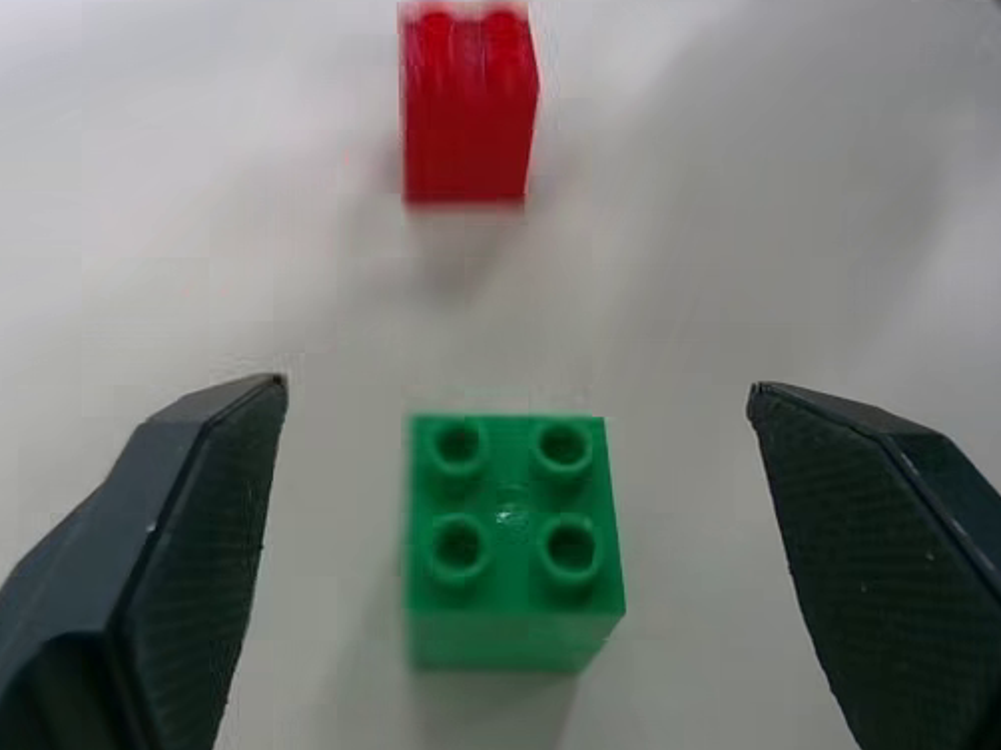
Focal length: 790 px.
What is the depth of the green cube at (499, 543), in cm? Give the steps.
Real span ≈ 3.3 cm
Endpoints: (405, 542), (619, 545)
Span in pixels = √((619 - 405)² + (545 - 542)²) = 214 px
Depth = focal length × real span / span in pixels = 790 × 3.3 / 214 = 12.2 cm
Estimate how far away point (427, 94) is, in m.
0.185
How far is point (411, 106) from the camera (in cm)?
18.8
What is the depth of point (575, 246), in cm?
20.3
